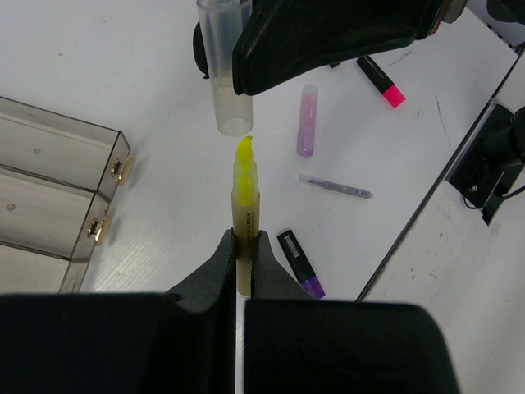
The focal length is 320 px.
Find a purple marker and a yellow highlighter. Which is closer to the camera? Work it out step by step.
Purple marker: at (307, 278), depth ≈ 44.7 cm
Yellow highlighter: at (244, 193), depth ≈ 12.1 cm
Comparison: 12.1 < 44.7
Closer to the camera: yellow highlighter
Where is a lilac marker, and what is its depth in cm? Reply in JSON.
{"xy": [308, 100], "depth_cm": 50.9}
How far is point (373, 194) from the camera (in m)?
0.508
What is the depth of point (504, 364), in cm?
51.3
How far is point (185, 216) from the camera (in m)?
0.443
